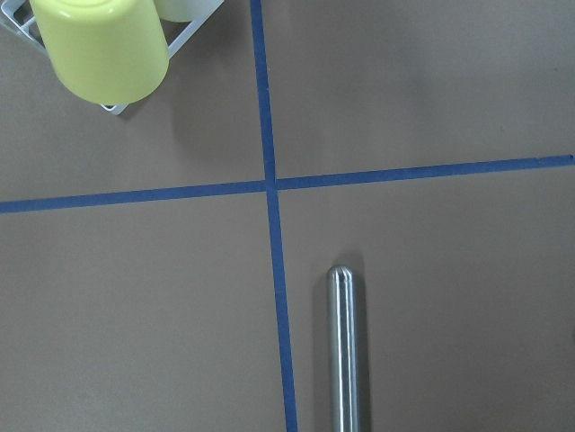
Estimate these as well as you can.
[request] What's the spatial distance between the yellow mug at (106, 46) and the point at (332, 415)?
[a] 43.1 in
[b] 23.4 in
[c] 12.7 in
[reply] [c] 12.7 in
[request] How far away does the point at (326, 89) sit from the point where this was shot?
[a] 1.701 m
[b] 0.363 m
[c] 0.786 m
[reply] [b] 0.363 m
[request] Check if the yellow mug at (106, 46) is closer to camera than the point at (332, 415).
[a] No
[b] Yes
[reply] [b] Yes
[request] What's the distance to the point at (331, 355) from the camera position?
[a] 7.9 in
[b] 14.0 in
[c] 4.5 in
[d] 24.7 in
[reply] [b] 14.0 in
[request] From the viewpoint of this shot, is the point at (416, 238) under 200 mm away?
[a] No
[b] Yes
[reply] [a] No
